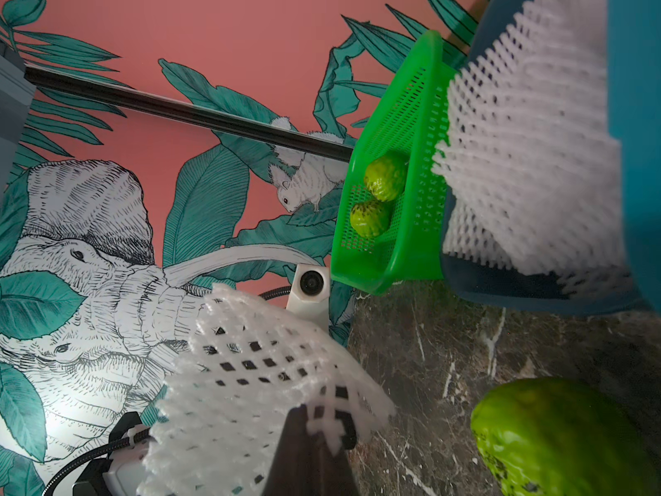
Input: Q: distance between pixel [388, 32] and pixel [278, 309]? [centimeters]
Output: ~44.8 cm.
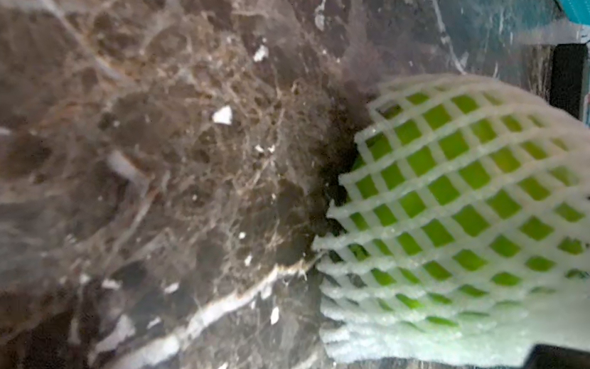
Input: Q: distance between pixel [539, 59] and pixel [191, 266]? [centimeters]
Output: ~40.6 cm.
